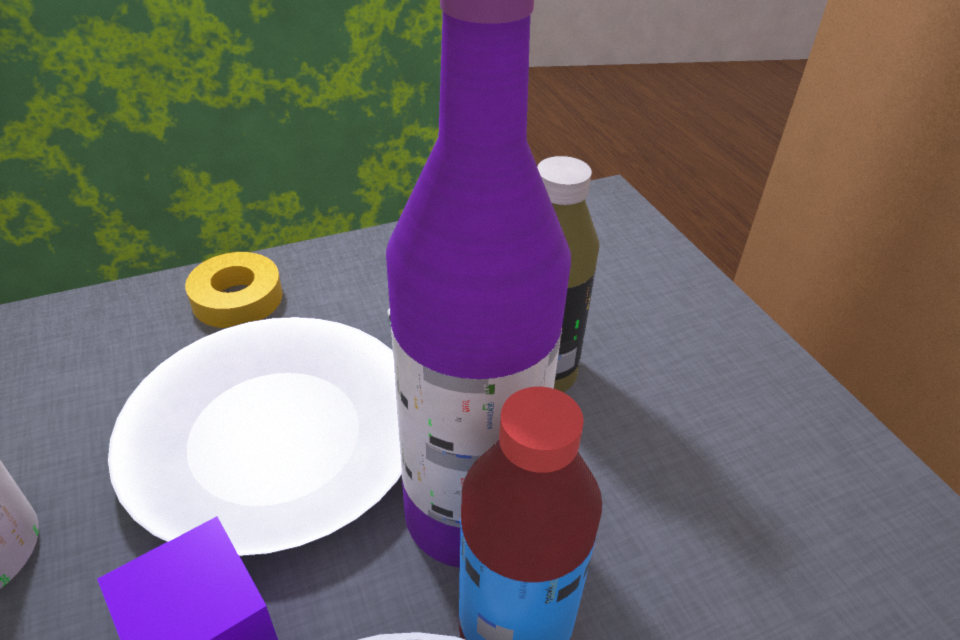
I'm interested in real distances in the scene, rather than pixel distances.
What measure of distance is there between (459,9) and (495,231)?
0.247 ft

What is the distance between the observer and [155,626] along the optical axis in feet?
1.024

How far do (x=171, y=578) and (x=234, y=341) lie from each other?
0.660 ft

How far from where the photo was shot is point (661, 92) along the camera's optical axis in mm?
2745

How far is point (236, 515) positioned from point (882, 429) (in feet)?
1.338

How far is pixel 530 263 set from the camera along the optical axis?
272 millimetres

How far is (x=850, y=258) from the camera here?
139.6 centimetres

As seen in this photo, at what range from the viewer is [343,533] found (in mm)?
410

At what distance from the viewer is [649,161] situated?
2.360 m

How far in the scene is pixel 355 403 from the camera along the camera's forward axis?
0.476 meters

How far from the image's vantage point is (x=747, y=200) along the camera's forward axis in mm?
2203

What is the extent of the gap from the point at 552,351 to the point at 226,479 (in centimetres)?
23.1

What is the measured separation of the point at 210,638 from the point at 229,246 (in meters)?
0.710

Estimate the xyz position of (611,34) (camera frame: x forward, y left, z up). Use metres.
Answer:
(2.841, -0.512, 1.113)

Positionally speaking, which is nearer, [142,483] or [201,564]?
[201,564]

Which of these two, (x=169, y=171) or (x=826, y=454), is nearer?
(x=826, y=454)

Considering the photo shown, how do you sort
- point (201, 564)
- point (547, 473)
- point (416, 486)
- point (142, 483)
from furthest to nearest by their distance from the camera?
point (142, 483) > point (416, 486) > point (201, 564) > point (547, 473)

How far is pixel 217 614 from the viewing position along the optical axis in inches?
12.47

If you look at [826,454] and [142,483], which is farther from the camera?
[826,454]

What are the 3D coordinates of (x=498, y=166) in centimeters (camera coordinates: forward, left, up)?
(25.5, -0.6, 5.4)

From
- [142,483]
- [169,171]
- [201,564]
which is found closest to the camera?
[201,564]

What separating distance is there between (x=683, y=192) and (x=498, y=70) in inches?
83.00

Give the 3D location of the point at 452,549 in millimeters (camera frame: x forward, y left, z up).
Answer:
(386, 15, -121)
